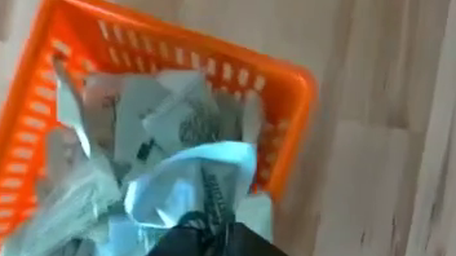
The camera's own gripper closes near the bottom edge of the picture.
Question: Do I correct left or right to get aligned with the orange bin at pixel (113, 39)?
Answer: left

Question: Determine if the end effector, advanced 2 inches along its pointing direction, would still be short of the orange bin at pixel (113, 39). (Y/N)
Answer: Y

